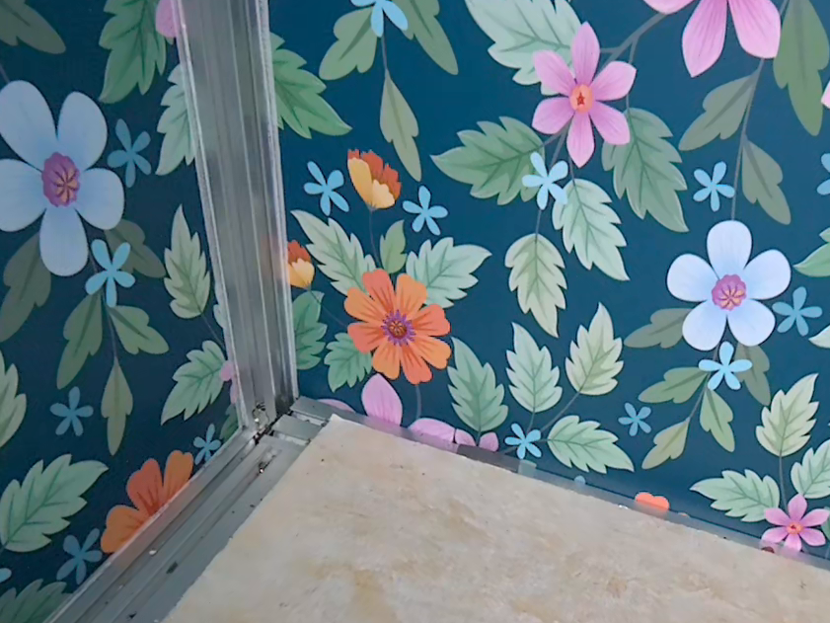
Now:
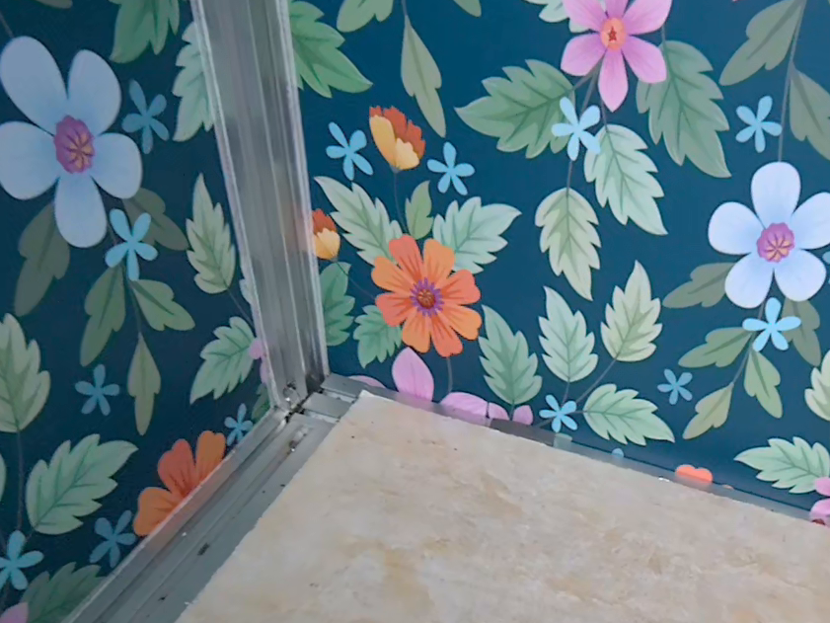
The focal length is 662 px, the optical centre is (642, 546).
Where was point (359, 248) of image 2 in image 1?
[333, 279]
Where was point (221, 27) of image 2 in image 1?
[206, 69]
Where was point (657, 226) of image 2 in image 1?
[620, 272]
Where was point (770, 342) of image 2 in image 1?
[723, 381]
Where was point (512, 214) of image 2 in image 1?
[483, 255]
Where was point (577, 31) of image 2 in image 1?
[548, 94]
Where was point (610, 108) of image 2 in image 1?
[577, 164]
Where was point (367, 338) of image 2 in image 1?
[338, 363]
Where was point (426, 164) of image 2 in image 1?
[402, 205]
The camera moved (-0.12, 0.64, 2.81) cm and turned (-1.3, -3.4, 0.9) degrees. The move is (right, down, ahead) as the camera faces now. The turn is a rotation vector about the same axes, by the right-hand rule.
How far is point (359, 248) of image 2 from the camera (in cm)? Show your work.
In image 1: (333, 279)
Lens distortion: small, but non-square pixels can throw off triangulation
Estimated depth ≈ 50.7 cm
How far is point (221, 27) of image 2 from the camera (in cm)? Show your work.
In image 1: (206, 69)
Lens distortion: small, but non-square pixels can throw off triangulation
Estimated depth ≈ 40.1 cm
